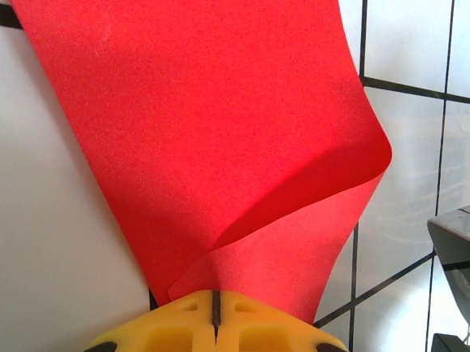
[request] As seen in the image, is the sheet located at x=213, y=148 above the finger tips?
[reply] Yes.
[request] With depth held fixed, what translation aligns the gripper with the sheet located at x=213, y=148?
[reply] Needs 0.001 m left and 0.042 m up to point at the sheet located at x=213, y=148.
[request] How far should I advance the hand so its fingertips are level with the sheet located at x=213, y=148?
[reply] 0.017 m more.
